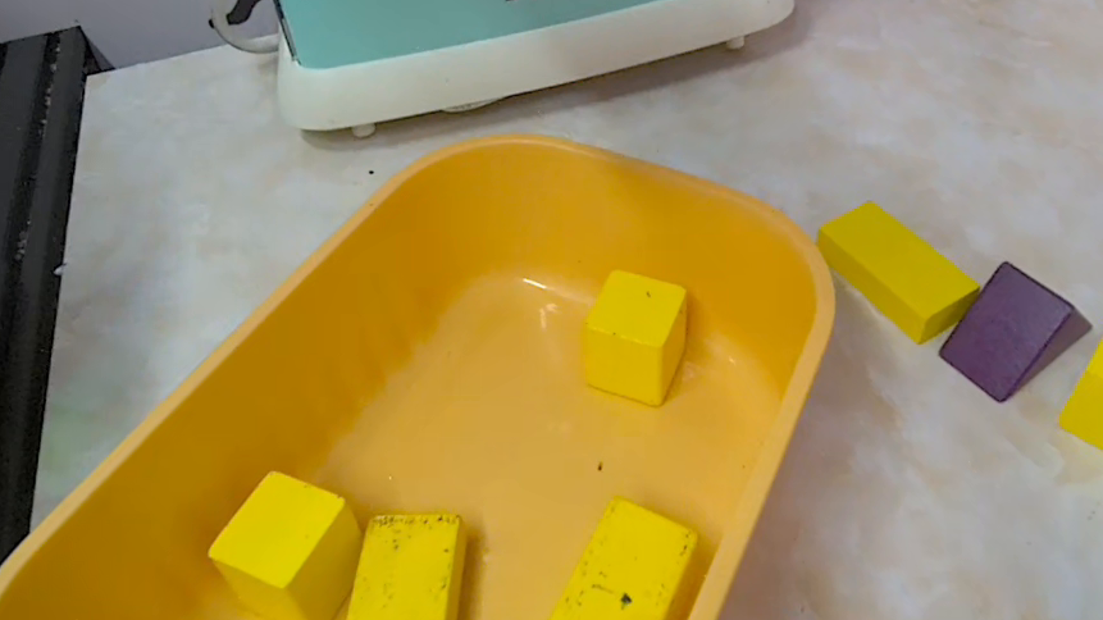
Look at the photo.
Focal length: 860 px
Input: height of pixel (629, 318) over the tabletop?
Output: 3.4 cm
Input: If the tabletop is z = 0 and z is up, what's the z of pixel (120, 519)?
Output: 5.3 cm
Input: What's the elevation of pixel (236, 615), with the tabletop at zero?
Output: 0.0 cm
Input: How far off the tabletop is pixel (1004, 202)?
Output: 0.0 cm
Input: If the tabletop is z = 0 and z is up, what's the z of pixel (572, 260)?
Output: 2.0 cm
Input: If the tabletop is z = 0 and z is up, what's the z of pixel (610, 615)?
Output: 3.1 cm
